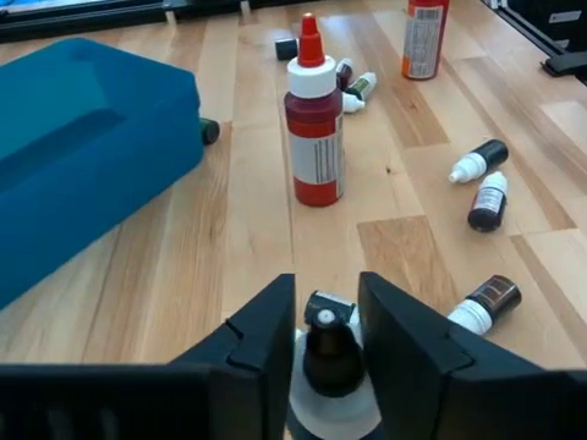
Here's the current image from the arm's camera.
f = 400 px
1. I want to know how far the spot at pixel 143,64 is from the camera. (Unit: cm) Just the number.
31.3
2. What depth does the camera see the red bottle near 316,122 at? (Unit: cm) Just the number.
22.7
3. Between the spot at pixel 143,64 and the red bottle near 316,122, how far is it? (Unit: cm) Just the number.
17.1
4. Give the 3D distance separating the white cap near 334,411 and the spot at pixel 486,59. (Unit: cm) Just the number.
41.6
